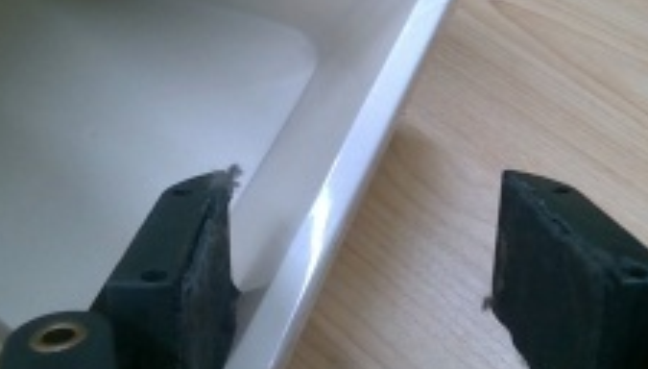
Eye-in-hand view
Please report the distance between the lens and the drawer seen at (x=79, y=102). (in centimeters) 19.2
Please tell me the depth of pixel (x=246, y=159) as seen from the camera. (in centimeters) 18.0
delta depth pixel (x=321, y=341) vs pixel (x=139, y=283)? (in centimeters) 8.3
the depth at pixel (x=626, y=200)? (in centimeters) 16.8
